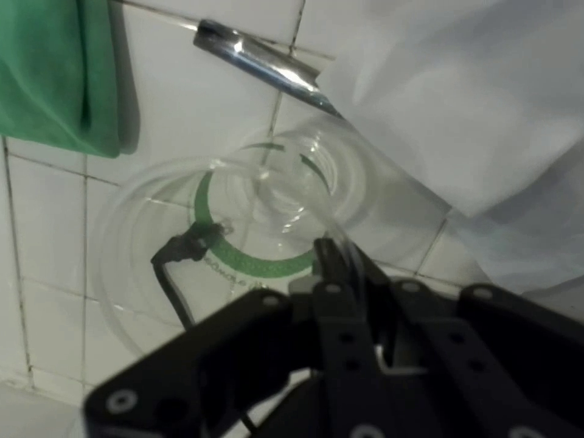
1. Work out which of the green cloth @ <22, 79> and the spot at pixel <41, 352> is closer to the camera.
the green cloth @ <22, 79>
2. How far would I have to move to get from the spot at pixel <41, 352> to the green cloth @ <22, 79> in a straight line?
10.7 inches
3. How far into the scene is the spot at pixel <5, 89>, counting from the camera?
9.4 inches
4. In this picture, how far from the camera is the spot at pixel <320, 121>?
9.6 inches
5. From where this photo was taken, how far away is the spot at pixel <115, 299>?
13.3 inches
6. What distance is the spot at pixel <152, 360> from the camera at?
3.7 inches
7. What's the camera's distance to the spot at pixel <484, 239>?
9.6 inches
